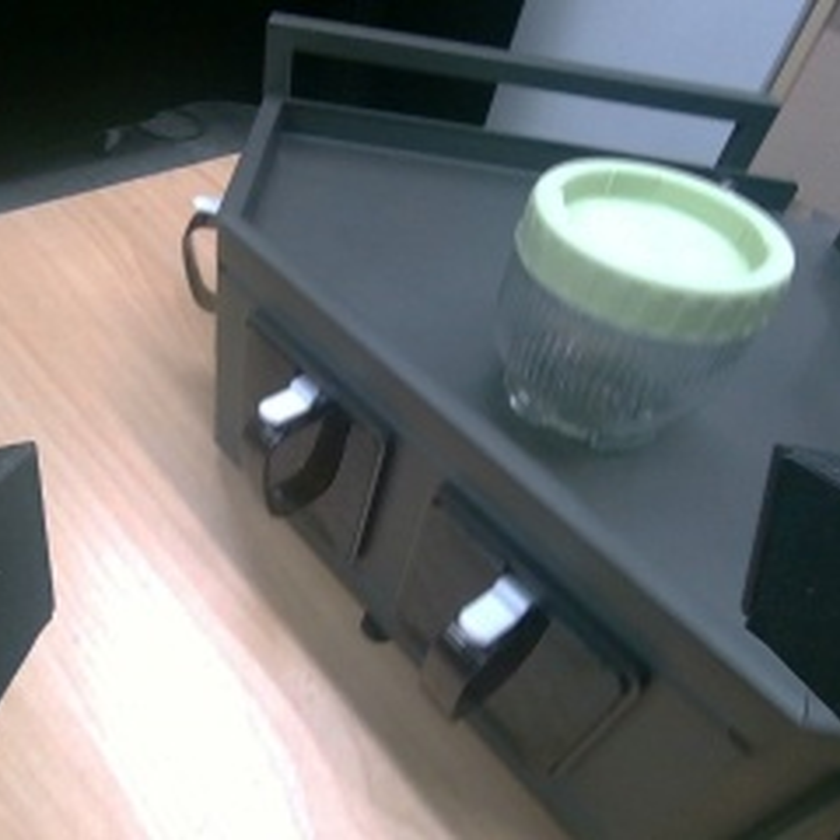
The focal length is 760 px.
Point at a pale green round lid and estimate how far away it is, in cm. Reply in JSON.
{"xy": [635, 215], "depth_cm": 24.9}
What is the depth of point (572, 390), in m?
0.24
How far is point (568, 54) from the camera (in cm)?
161.9
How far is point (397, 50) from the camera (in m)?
0.37
